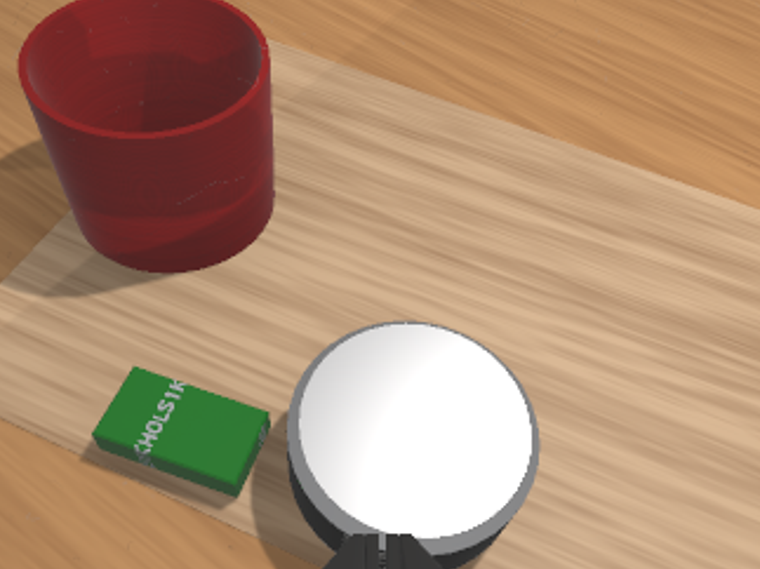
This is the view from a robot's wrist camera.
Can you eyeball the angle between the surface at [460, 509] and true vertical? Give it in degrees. 90
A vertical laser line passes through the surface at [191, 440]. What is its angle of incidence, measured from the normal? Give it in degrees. 0
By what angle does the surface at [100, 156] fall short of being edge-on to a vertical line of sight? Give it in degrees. 0
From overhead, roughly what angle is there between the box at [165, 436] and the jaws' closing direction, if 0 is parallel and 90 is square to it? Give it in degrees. 18
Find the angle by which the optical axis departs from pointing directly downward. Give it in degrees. 37
